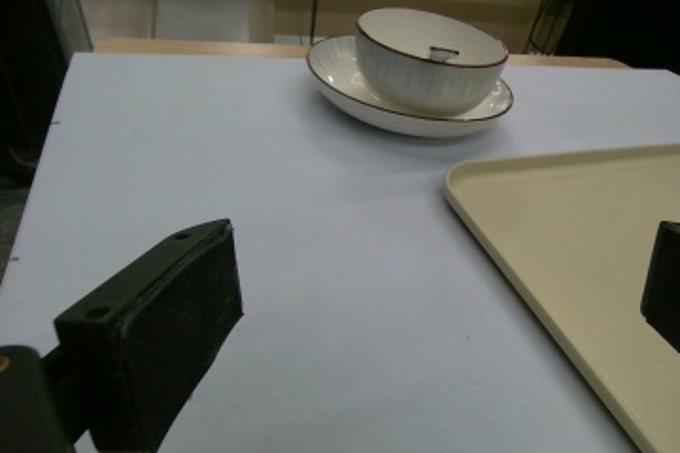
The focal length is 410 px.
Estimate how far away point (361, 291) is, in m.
0.206
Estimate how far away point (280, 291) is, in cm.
19.7
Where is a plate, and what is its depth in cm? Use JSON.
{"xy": [346, 80], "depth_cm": 36.4}
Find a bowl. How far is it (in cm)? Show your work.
Location: (429, 61)
Edge pixels: (355, 36), (496, 86)
Apparent size = √((496 − 355)² + (86 − 36)²) = 150 px
Physical size ≈ 10.6 cm
Depth = focal length × physical size ÷ apparent size = 410 × 10.6 ÷ 150 = 29.0 cm
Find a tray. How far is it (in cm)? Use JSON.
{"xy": [561, 212], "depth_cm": 28.5}
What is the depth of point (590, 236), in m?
0.271
